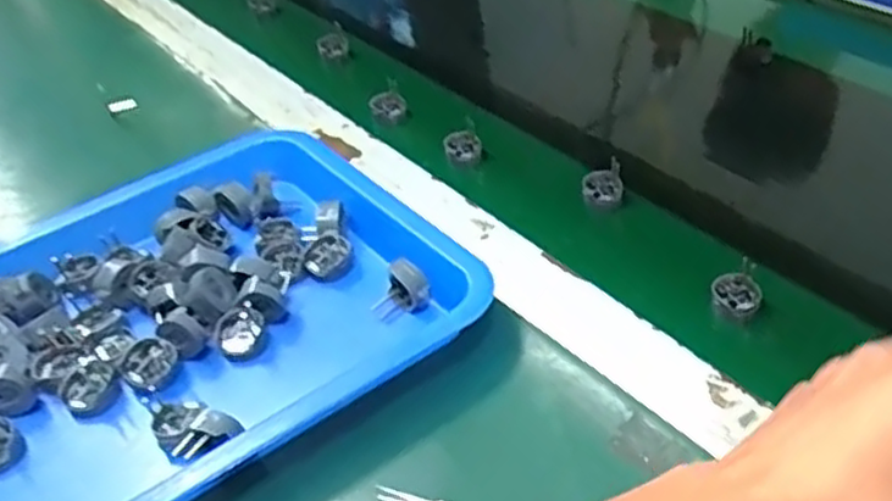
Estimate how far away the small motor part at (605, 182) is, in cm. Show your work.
Edges: (612, 155), (611, 208)
Real span ≈ 3.5 cm
Apparent span = √((612 − 611)² + (208 − 155)²) = 53 px
Focal length ≈ 840 px
Distance from the camera = focal length × real span ÷ apparent span = 840 × 3.5 ÷ 53 = 55.5 cm
